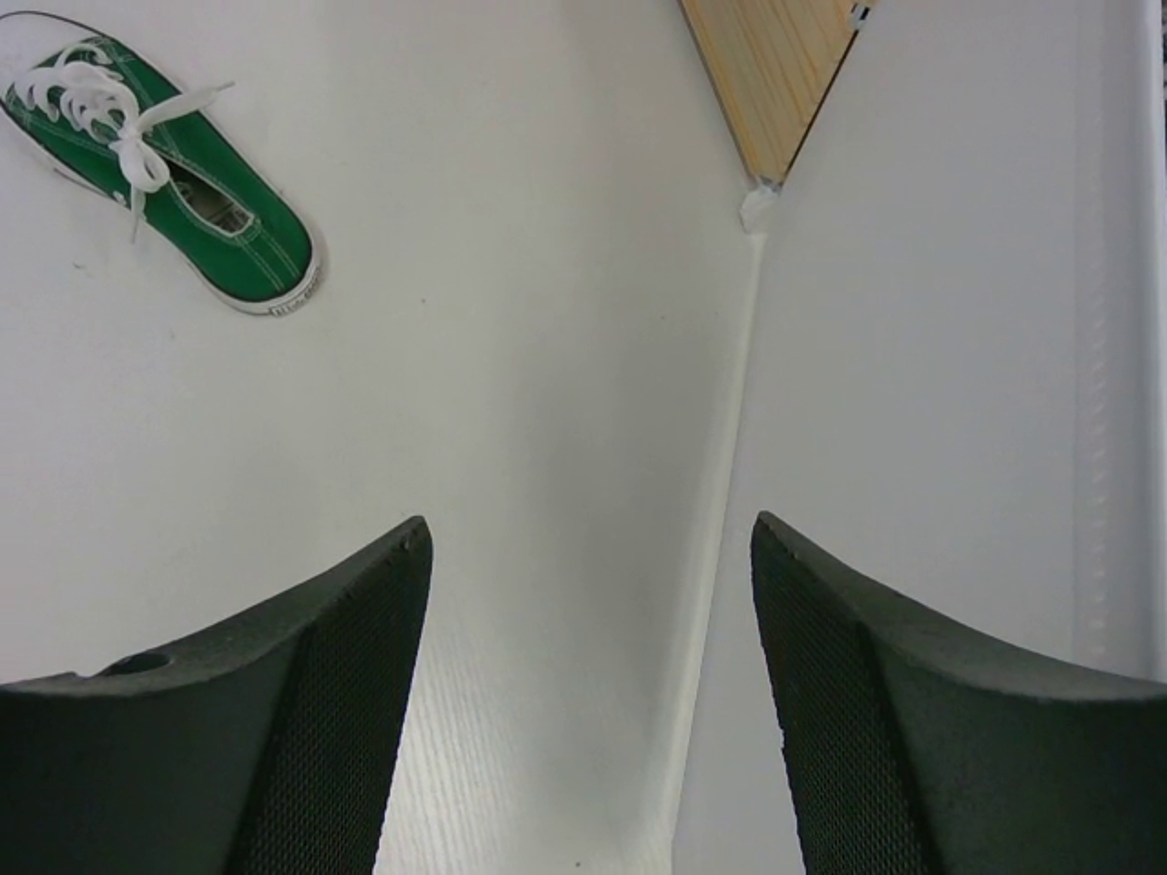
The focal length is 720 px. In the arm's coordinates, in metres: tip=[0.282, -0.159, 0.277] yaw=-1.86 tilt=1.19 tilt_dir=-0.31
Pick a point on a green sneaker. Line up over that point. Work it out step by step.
Green sneaker: at (95, 110)
Spot straight below the gripper: (562, 617)
Offset right in the picture ≈ -0.262 m
Offset up in the picture ≈ 0.263 m
Picture right, in the arm's axes = (cos(yaw), sin(yaw)) = (cos(-1.86), sin(-1.86)) = (-0.285, -0.958)
Picture up, in the arm's axes = (-sin(yaw), cos(yaw)) = (0.958, -0.285)
Move = offset right × picture right + offset up × picture up = -0.262 × (-0.285, -0.958) + 0.263 × (0.958, -0.285) = (0.327, 0.176) m
Target = tip + move = (0.282, -0.159) + (0.327, 0.176) = (0.609, 0.017) m
Distance to move = √(0.327² + 0.176²) = 0.371 m
Lined up before moving (within 0.02 m)? 0.371 ≥ 0.02, so no
